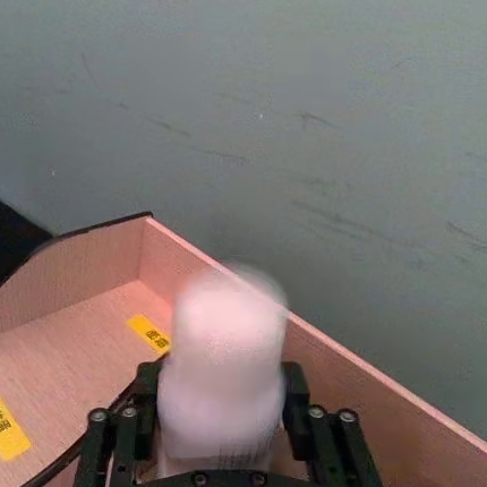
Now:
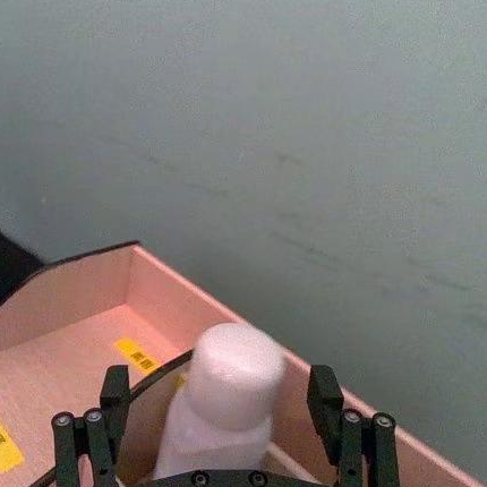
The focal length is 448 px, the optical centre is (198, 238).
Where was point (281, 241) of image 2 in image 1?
[305, 210]
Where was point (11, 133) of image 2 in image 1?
[18, 104]
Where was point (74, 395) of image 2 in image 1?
[85, 377]
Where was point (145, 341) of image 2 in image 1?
[160, 318]
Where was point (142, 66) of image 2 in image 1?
[151, 23]
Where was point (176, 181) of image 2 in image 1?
[190, 149]
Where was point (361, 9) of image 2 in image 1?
out of view
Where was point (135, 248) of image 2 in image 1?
[147, 220]
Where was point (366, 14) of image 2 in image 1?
out of view
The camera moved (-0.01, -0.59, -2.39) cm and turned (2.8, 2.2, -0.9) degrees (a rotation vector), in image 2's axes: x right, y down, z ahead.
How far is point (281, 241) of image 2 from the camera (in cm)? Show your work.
In image 1: (305, 210)
Lens distortion: small
With the camera's turn undone = (305, 210) rotated by (-2.8, -2.2, 0.9) degrees = (287, 234)
Parallax in y = 234 - 241 = -7 px, too small to triangulate
Depth ≈ 34.6 cm
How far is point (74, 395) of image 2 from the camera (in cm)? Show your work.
In image 1: (85, 377)
Lens distortion: small
With the camera's turn undone = (85, 377) rotated by (-2.8, -2.2, 0.9) degrees = (62, 401)
Parallax in x = 62 - 74 = -12 px
Pixels from centre = 62 - 198 = -136 px
Depth = (focal length · move right - pixels from centre · move ahead) / parallax = (448 · (-0.01) - (-136) · (-2.39)) / (-12) = (-4.48 - 325.04) / (-12) = -329.52 / (-12) = 27.5 cm
